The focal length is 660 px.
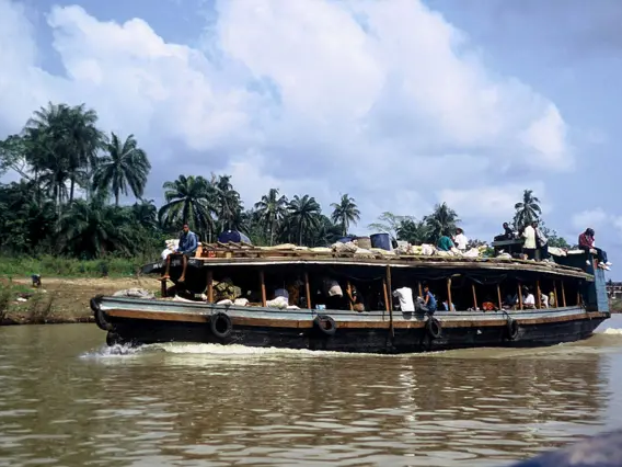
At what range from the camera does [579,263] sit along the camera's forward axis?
20.1 m

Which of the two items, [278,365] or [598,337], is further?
[598,337]

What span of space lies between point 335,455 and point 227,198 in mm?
51422

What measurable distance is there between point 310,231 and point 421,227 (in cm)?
1035

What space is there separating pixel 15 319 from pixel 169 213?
2319 centimetres

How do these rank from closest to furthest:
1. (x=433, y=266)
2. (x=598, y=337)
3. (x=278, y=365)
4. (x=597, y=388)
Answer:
(x=597, y=388) < (x=278, y=365) < (x=433, y=266) < (x=598, y=337)

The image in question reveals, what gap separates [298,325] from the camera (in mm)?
12271

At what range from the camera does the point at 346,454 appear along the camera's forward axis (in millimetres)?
4784

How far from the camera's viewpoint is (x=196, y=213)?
47.1m

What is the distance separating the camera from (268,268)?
13063 millimetres

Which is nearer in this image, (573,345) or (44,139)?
(573,345)

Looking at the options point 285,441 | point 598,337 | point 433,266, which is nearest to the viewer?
point 285,441

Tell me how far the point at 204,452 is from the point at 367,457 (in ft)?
3.87

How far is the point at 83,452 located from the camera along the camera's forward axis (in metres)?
4.72

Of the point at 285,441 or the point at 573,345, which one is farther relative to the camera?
the point at 573,345

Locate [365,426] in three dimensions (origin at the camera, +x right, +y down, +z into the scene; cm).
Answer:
(47, 168, 575)

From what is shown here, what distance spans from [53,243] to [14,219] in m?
3.50

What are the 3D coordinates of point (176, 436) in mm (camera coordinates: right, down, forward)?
(-1070, 1619, 5251)

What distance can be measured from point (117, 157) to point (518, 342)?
36983 millimetres

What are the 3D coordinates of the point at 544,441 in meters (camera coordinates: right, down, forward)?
(1.87, 1.66, 5.33)

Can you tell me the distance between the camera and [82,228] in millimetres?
38501

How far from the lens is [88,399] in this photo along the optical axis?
22.5 feet

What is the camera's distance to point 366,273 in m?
14.2
